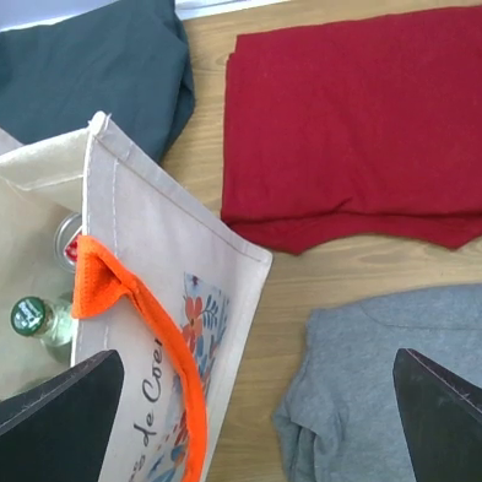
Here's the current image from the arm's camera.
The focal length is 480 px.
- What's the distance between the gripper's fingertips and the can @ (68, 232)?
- Approximately 28.4 cm
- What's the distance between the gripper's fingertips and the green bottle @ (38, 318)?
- Approximately 23.1 cm
